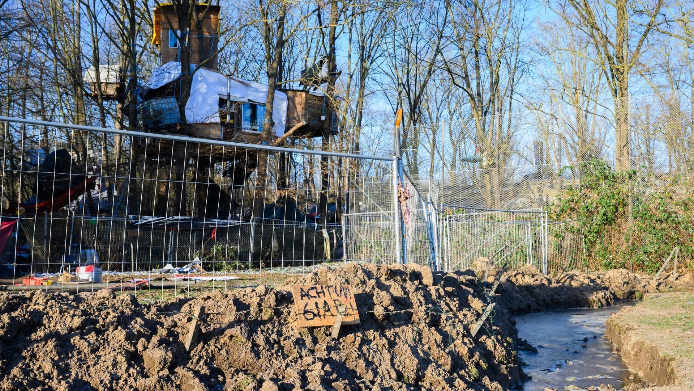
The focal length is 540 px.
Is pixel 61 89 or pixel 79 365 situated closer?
pixel 79 365

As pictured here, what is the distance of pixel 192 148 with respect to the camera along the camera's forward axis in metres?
12.2

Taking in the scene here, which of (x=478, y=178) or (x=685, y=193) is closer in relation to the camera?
(x=685, y=193)

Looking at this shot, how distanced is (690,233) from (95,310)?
1427 cm

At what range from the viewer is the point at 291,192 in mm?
8727

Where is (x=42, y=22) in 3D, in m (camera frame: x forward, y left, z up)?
(14.73, 8.24, 4.69)

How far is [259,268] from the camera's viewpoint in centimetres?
786

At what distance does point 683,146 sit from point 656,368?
33.0ft

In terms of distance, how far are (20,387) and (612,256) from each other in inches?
591

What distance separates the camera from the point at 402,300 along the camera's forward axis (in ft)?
18.5

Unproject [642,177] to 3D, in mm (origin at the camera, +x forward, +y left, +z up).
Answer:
(14602, -7933, 471)

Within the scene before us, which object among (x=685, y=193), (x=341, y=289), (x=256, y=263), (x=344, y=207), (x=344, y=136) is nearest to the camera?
(x=341, y=289)

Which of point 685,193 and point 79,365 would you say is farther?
point 685,193

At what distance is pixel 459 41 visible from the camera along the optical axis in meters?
26.0

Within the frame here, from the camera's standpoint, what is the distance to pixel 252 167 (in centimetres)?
1199

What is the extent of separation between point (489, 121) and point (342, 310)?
13492 millimetres

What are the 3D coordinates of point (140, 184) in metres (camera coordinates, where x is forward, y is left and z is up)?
(9.21, 3.49, 0.19)

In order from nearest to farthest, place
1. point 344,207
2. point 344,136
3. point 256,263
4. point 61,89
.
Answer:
point 256,263 → point 344,207 → point 61,89 → point 344,136

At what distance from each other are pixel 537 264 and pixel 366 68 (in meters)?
13.4

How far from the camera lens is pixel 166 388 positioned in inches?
151

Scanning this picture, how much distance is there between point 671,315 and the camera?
26.1 ft

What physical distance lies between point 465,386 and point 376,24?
23009 millimetres

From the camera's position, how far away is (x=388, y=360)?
4723 millimetres
